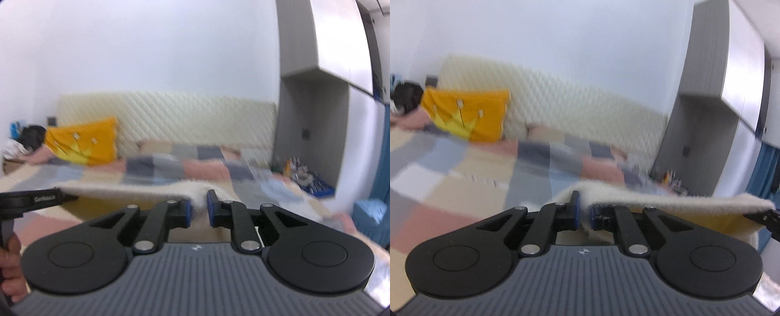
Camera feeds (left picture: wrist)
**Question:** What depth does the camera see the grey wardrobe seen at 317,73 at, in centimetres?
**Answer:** It's 93.5 centimetres away.

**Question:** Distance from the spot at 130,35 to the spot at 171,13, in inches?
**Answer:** Best guess: 15.1 inches.

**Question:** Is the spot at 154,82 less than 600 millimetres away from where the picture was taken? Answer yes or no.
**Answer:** no

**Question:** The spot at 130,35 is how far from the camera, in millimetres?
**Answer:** 1173 millimetres.

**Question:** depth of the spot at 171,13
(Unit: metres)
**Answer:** Roughly 1.161 metres.

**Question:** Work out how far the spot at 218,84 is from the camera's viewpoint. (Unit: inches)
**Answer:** The camera is 51.4 inches from the spot at 218,84.

